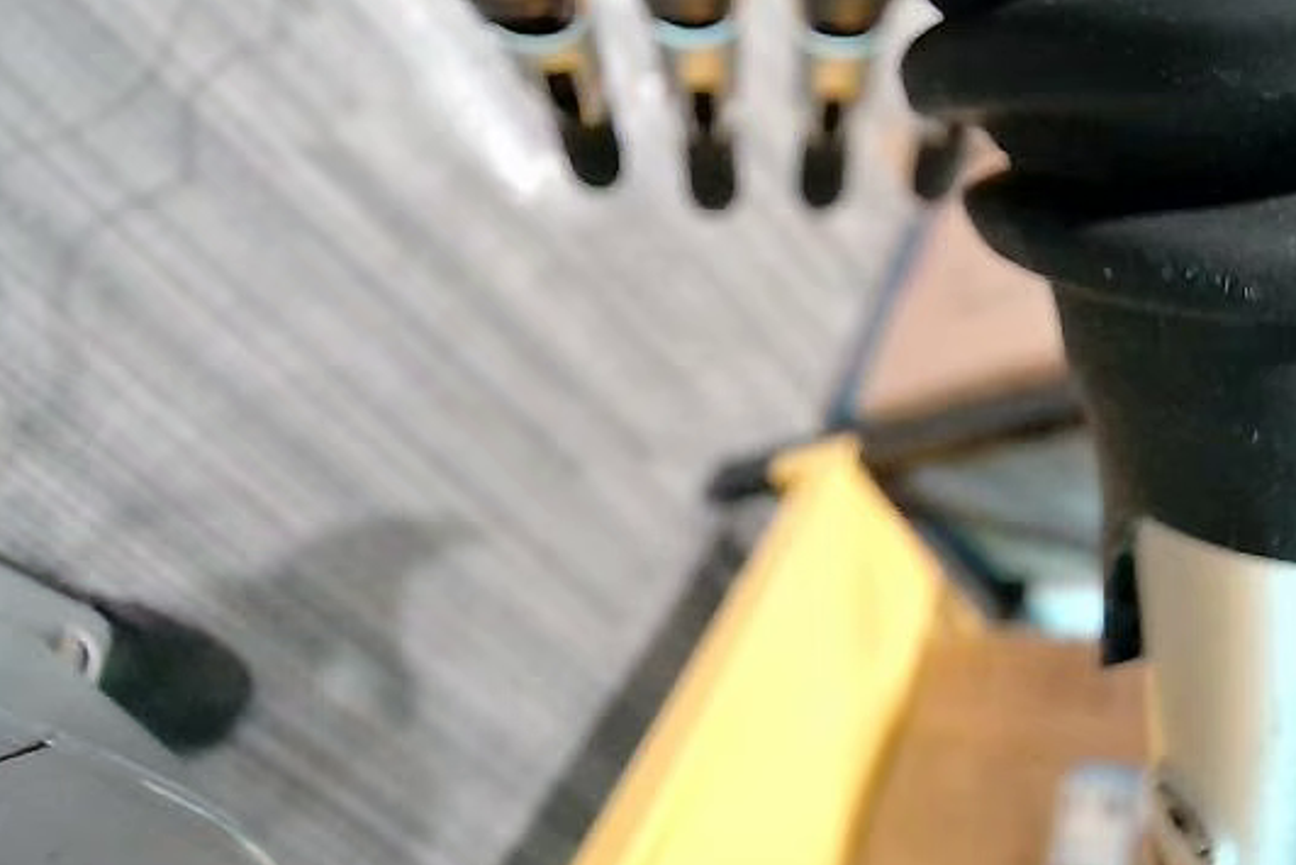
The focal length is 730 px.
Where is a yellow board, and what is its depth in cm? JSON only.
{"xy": [739, 802], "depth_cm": 45.9}
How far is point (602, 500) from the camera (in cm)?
68.5
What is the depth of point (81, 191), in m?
0.49
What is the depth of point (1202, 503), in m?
0.06
